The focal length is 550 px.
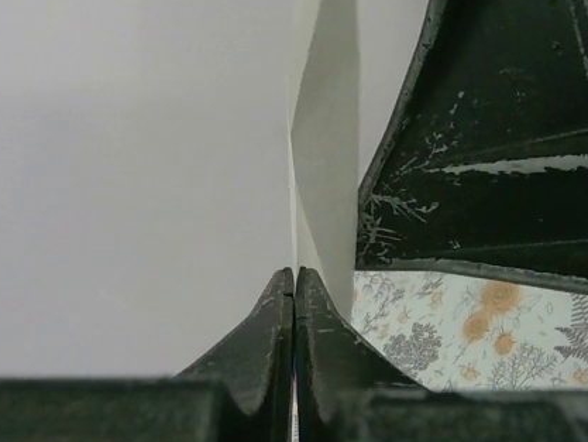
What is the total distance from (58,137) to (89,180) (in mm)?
58

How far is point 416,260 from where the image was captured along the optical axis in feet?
0.449

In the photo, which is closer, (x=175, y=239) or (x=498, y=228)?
(x=498, y=228)

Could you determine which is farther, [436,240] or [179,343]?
[179,343]

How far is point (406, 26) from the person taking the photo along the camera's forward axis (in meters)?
0.680

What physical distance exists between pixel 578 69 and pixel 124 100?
582 millimetres

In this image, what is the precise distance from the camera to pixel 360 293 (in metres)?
0.719

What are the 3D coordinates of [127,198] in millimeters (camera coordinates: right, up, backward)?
(-198, 27, -661)

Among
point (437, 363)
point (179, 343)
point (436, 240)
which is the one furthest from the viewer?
point (179, 343)

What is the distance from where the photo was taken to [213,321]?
77.1 centimetres

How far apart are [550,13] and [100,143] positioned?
0.595 meters

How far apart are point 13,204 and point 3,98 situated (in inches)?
4.69

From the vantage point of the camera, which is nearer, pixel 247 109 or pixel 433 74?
pixel 433 74

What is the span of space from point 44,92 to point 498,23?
581 millimetres

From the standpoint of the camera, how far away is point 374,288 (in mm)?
705

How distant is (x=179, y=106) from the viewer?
636 mm

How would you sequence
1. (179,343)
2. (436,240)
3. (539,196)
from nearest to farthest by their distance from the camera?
(539,196) → (436,240) → (179,343)

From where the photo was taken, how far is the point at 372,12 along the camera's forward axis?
66.0 centimetres

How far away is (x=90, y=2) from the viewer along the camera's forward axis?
0.565m

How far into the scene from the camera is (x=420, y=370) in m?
0.586

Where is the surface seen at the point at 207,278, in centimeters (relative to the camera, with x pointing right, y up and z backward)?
(-11.4, -7.7, -74.0)

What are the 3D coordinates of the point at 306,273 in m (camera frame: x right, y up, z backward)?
(0.003, -0.013, -0.143)
